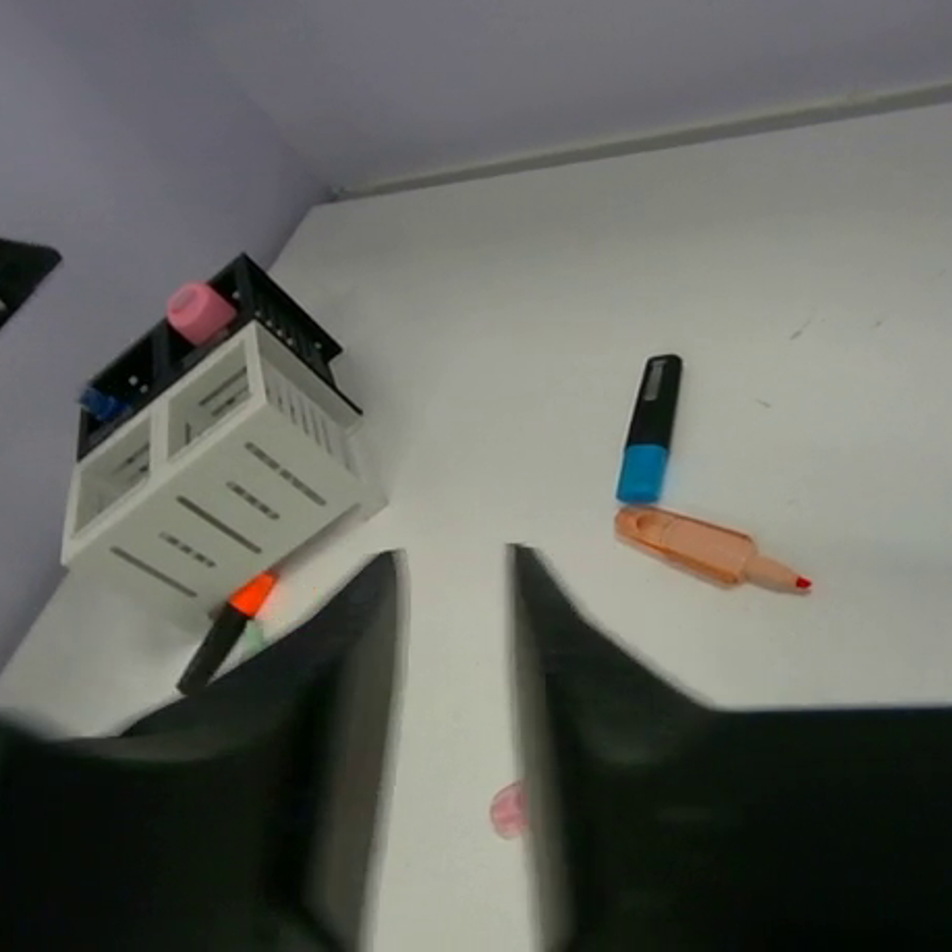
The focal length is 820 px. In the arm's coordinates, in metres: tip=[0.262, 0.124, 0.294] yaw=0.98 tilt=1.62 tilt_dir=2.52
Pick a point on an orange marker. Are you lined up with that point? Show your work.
Orange marker: pixel (724, 556)
Going straight down, the gripper lands at: (834, 911)
Error right in the image ≈ -0.004 m
Error up in the image ≈ 0.161 m
Image right, in the arm's axes = (cos(yaw), sin(yaw)) = (cos(0.98), sin(0.98)) = (0.557, 0.830)
Image up, in the arm's axes = (-sin(yaw), cos(yaw)) = (-0.830, 0.557)
Move = error right × image right + error up × image up = -0.004 × (0.557, 0.830) + 0.161 × (-0.830, 0.557) = (-0.136, 0.086) m
Target = tip + move = (0.262, 0.124) + (-0.136, 0.086) = (0.126, 0.210) m
Distance to move = √((-0.136)² + 0.086²) = 0.161 m
Lined up (within 0.02 m)? 0.161 ≥ 0.02, so no
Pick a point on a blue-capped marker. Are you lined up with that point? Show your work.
Blue-capped marker: pixel (660, 382)
Going straight down, the gripper lands at: (834, 911)
Error right in the image ≈ -0.014 m
Error up in the image ≈ 0.292 m
Image right, in the arm's axes = (cos(yaw), sin(yaw)) = (cos(0.98), sin(0.98)) = (0.557, 0.830)
Image up, in the arm's axes = (-sin(yaw), cos(yaw)) = (-0.830, 0.557)
Move = error right × image right + error up × image up = -0.014 × (0.557, 0.830) + 0.292 × (-0.830, 0.557) = (-0.250, 0.151) m
Target = tip + move = (0.262, 0.124) + (-0.250, 0.151) = (0.012, 0.275) m
Distance to move = √((-0.250)² + 0.151²) = 0.292 m
Lined up (within 0.02 m)? 0.292 ≥ 0.02, so no
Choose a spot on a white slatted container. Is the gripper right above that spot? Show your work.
White slatted container: pixel (241, 463)
Going straight down, the gripper lands at: (834, 911)
Error right in the image ≈ -0.276 m
Error up in the image ≈ 0.284 m
Image right, in the arm's axes = (cos(yaw), sin(yaw)) = (cos(0.98), sin(0.98)) = (0.557, 0.830)
Image up, in the arm's axes = (-sin(yaw), cos(yaw)) = (-0.830, 0.557)
Move = error right × image right + error up × image up = -0.276 × (0.557, 0.830) + 0.284 × (-0.830, 0.557) = (-0.389, -0.071) m
Target = tip + move = (0.262, 0.124) + (-0.389, -0.071) = (-0.127, 0.053) m
Distance to move = √((-0.389)² + (-0.071)²) = 0.395 m
Lined up (within 0.02 m)? 0.395 ≥ 0.02, so no
